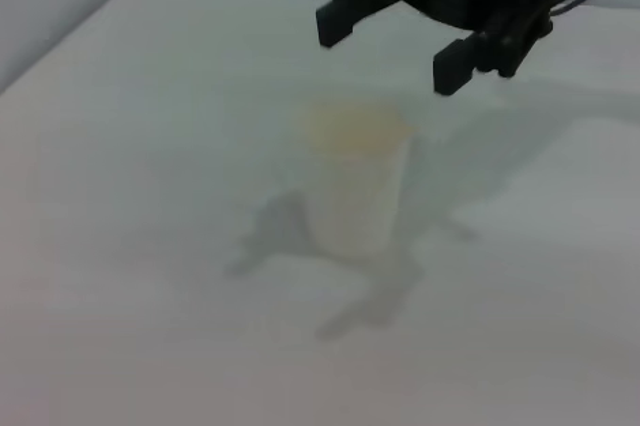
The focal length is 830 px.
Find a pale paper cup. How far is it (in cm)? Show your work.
Pixel: (352, 183)
Opposite edges: (358, 101), (358, 259)
Size in pixels = 259 − 101 = 158 px
Actual size ≈ 9.6 cm
Depth = focal length × actual size ÷ size in pixels = 830 × 9.6 ÷ 158 = 50.4 cm
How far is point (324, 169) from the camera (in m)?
0.46
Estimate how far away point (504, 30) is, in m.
0.36
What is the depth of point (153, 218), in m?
0.54
